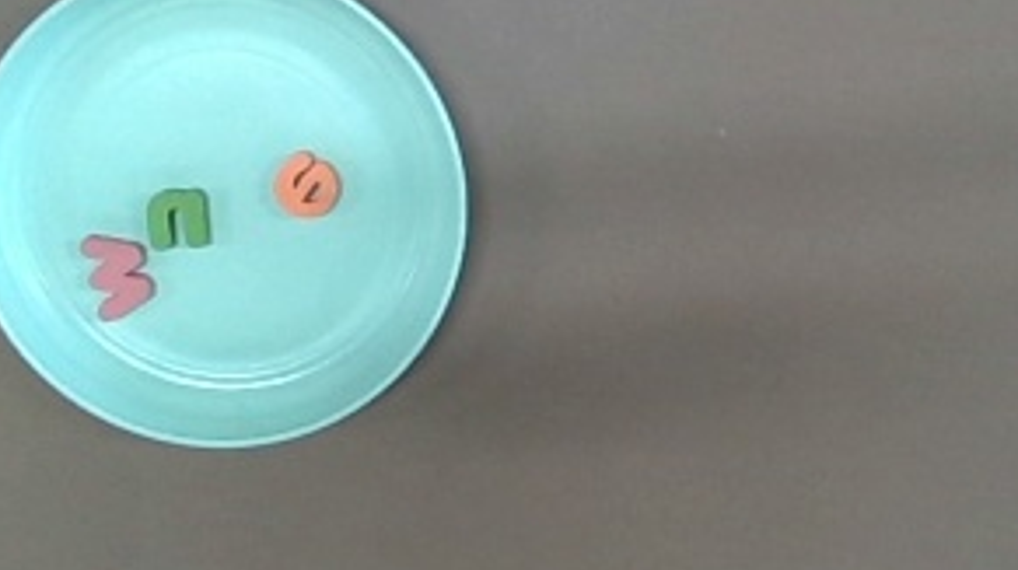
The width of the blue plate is 0.20 metres.
